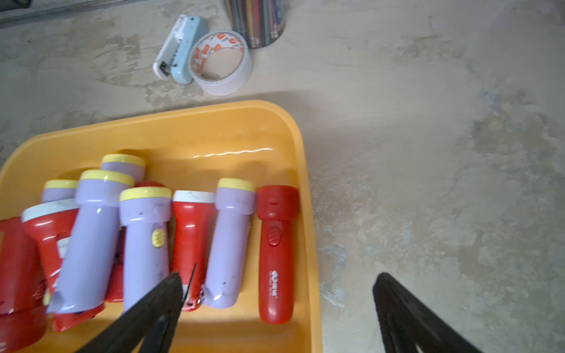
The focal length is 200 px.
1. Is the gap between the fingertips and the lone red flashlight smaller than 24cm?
yes
